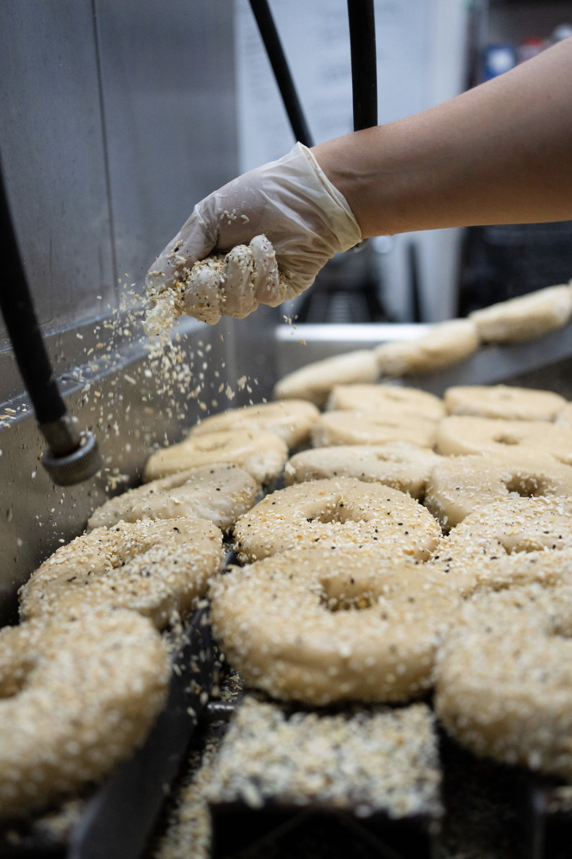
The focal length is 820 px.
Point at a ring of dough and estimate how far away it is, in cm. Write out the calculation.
Position in the image: (333, 624)
Opposite edges: (213, 621), (445, 628)
Apparent size = √((445 − 213)² + (628 − 621)²) = 232 px
True size ≈ 10.1 cm
Distance = focal length × true size / apparent size = 820 × 10.1 / 232 = 35.7 cm
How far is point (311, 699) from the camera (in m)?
0.342
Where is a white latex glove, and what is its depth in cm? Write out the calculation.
Position in the image: (269, 234)
Opposite edges: (154, 300), (336, 190)
Apparent size = √((336 − 154)² + (300 − 190)²) = 213 px
True size ≈ 12.7 cm
Distance = focal length × true size / apparent size = 820 × 12.7 / 213 = 48.9 cm
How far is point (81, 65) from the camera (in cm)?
56.5
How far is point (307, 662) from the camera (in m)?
0.342
